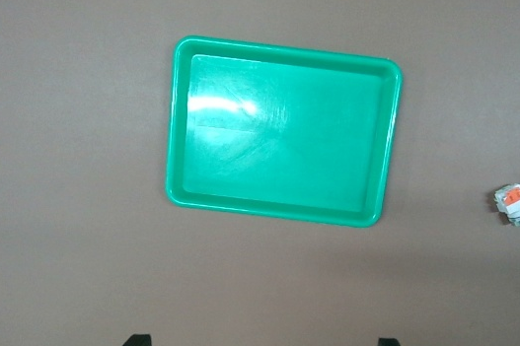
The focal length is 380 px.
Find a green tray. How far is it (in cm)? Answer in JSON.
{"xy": [285, 131], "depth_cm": 59.7}
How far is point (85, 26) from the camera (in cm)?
56.8
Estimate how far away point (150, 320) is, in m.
0.66
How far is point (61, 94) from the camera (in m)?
0.59
